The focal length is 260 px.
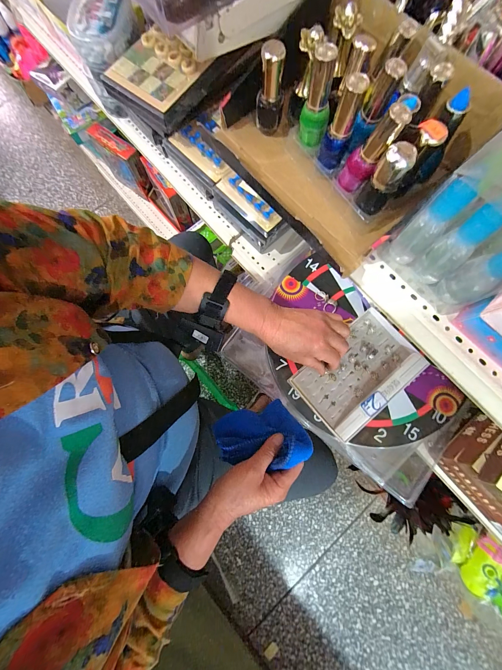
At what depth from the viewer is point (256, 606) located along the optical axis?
33.54 inches

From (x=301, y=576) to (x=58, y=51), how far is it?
1.66 meters

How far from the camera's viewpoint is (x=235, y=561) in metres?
0.88

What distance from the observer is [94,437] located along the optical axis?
0.767 ft

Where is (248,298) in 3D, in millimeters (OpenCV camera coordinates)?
(-4, -49, 357)

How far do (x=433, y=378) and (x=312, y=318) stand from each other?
247 mm

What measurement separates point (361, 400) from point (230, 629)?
2.693 feet

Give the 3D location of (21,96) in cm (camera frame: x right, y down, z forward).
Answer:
(-114.7, -119.4, 131.1)

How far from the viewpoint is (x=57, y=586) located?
185mm

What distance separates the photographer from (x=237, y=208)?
1.538 ft

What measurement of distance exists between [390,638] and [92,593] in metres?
1.15

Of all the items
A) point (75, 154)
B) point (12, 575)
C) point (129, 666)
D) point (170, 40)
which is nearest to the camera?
point (12, 575)

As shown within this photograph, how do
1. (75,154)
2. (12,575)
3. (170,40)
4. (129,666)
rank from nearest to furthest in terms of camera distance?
(12,575) → (129,666) → (170,40) → (75,154)

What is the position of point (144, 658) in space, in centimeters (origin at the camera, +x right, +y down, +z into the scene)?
(-10.8, 32.8, 26.6)

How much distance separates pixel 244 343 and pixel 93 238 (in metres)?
0.29

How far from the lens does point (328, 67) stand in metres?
0.23

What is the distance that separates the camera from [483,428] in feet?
1.29

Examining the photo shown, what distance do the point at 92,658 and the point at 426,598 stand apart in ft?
3.82

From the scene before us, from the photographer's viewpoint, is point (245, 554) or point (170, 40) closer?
point (170, 40)

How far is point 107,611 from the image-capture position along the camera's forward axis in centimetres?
19.4

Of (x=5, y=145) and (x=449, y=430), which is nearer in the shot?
(x=449, y=430)

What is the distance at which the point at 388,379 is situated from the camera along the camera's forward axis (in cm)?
39.8
